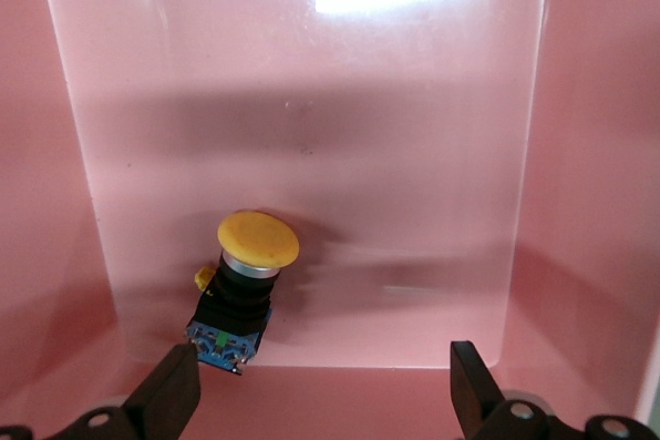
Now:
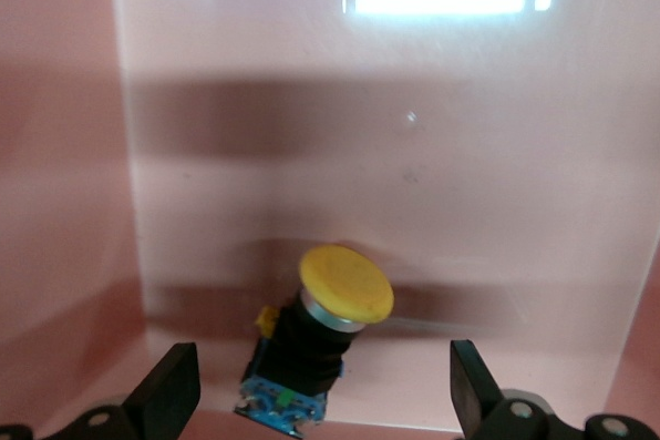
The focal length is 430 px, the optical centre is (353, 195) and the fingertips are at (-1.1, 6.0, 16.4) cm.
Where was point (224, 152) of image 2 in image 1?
[156, 150]
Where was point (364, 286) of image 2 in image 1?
[273, 240]
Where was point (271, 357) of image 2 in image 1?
[205, 305]
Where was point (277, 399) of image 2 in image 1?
[216, 341]
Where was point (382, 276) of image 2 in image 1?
[289, 230]
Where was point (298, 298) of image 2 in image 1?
[221, 257]
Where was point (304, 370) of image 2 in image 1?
[233, 314]
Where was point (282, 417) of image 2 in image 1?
[223, 356]
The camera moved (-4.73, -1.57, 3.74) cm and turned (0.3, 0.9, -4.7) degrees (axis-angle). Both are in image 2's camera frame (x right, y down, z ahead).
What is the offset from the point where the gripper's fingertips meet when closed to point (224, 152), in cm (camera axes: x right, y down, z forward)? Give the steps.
Same point in image 1: (156, 150)
Lens distortion: small
With the camera's turn undone = (156, 150) rotated by (-0.3, -0.9, 4.7) degrees = (152, 136)
Shift in x = 152 - 224 = -72 px
Pixels from centre = 152 - 353 = -201 px
Depth = (focal length * move right - pixels from centre * move ahead) / shift = (430 * (-4.73) - (-201) * 3.74) / (-72) = (-2033.9 - (-751.74)) / (-72) = -1282.16 / (-72) = 17.8 cm
Right of the camera = (x - centre x) * depth / focal length = (224 - 353) * 17.8 / 430 = -5.3 cm
Down from the camera = (y - centre y) * depth / focal length = (152 - 195) * 17.8 / 430 = -1.8 cm
Offset = (right, down, depth) - fingertips = (-5.3, -1.8, 17.8) - (-1.1, 6.0, 16.4) = (-4.2, -7.8, 1.4) cm
Would the fingertips close on that exact spot? no
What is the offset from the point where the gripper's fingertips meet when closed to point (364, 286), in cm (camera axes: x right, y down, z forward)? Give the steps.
Same point in image 1: (273, 240)
Lens distortion: small
With the camera's turn undone = (273, 240) rotated by (-0.3, -0.9, 4.7) degrees = (262, 235)
Shift in x = 262 - 364 = -102 px
Pixels from centre = 262 - 353 = -91 px
Depth = (focal length * move right - pixels from centre * move ahead) / shift = (430 * (-4.73) - (-91) * 3.74) / (-102) = (-2033.9 - (-340.34)) / (-102) = -1693.56 / (-102) = 16.6 cm
Right of the camera = (x - centre x) * depth / focal length = (364 - 353) * 16.6 / 430 = 0.4 cm
Down from the camera = (y - centre y) * depth / focal length = (286 - 195) * 16.6 / 430 = 3.5 cm
Offset = (right, down, depth) - fingertips = (0.4, 3.5, 16.6) - (-1.1, 6.0, 16.4) = (1.5, -2.5, 0.2) cm
Would the fingertips close on that exact spot? no
